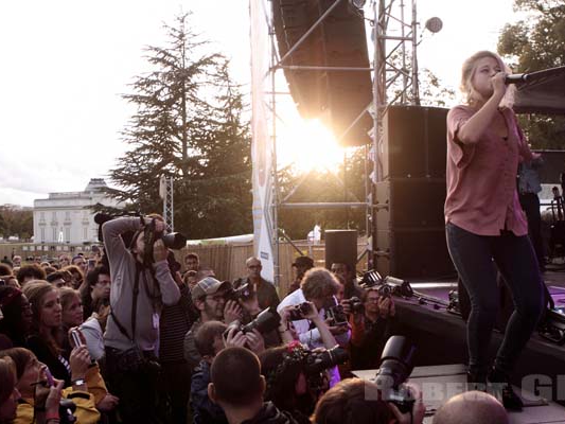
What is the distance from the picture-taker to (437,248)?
6.66 metres

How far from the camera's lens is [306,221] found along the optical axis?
24.1m

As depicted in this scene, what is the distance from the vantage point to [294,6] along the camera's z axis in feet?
24.8

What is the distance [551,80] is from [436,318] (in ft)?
10.7

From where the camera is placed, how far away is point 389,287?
5271 millimetres

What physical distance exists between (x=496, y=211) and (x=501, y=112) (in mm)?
486

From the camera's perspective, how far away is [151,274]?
4.00 m

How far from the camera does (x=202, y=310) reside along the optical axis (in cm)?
423

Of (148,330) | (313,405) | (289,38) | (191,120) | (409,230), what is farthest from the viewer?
(191,120)

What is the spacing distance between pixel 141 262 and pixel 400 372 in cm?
258

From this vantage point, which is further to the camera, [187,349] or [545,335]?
[187,349]

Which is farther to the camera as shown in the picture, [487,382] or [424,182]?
[424,182]

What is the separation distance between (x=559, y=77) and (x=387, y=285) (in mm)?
2856

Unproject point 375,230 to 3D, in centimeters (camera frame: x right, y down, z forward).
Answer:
(119, 24, 725)

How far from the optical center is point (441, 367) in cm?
335

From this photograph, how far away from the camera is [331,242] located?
6.96 m

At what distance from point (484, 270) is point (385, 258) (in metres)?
4.32

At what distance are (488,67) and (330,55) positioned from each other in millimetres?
5893

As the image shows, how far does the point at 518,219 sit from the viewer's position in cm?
258

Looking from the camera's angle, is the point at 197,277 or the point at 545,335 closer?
the point at 545,335

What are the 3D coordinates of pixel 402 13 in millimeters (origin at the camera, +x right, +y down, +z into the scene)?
(1724, -2861, 8170)

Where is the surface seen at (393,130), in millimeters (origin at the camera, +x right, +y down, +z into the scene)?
(1314, -957, 6702)

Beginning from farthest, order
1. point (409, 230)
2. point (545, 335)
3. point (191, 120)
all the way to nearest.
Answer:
point (191, 120), point (409, 230), point (545, 335)
